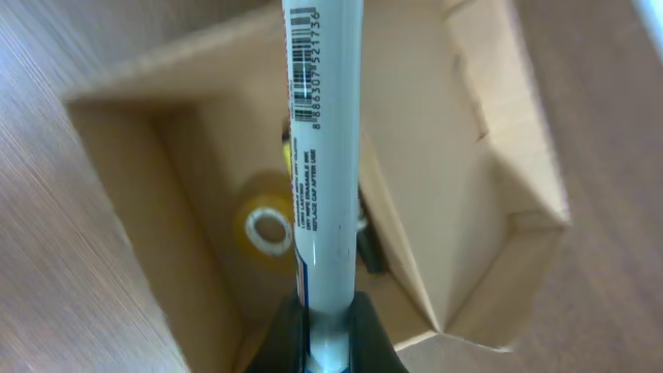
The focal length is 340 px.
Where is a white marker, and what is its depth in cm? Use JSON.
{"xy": [323, 21], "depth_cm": 6.1}
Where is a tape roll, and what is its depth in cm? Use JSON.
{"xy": [267, 208], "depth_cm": 26.7}
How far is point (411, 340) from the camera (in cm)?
18.9
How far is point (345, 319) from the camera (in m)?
0.082
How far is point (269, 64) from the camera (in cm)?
24.3
